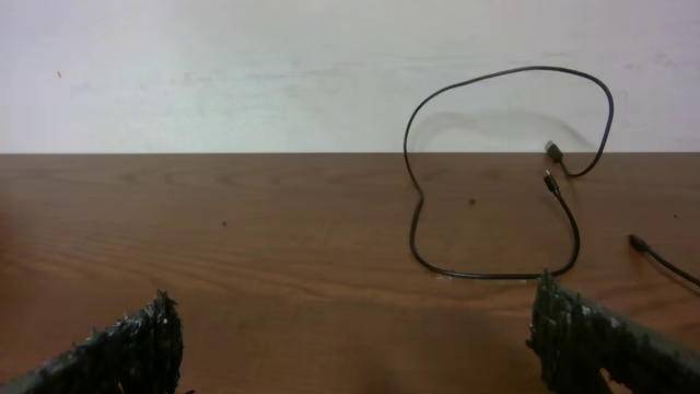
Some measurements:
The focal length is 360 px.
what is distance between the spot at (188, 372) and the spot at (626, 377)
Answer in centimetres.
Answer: 30 centimeters
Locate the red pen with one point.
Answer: I don't see a red pen.
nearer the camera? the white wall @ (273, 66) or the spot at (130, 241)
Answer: the spot at (130, 241)
